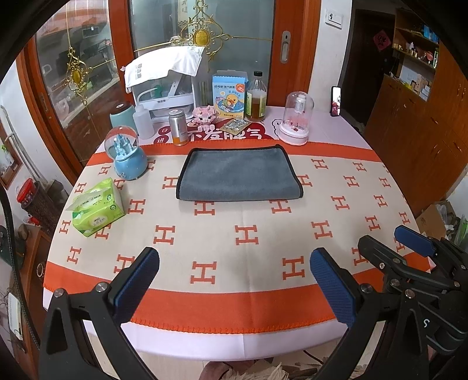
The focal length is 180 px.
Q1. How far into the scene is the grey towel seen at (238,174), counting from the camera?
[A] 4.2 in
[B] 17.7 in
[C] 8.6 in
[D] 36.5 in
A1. B

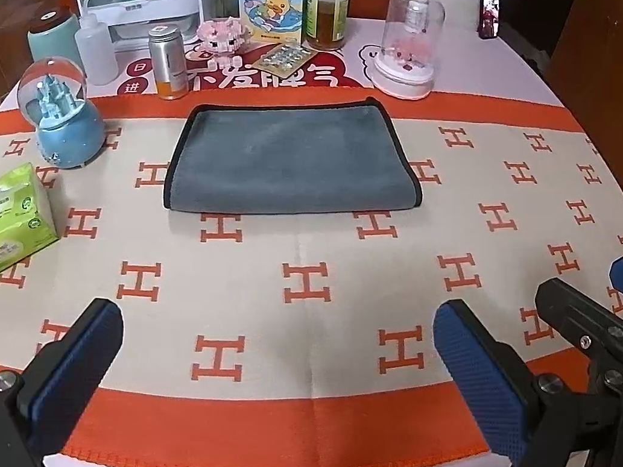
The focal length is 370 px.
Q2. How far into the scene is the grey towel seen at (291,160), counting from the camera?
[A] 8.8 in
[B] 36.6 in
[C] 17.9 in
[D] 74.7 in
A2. C

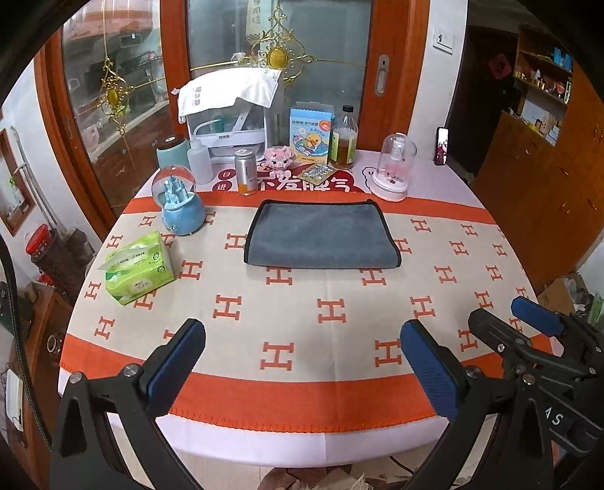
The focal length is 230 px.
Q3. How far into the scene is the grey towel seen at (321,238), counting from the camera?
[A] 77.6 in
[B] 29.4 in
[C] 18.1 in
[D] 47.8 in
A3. C

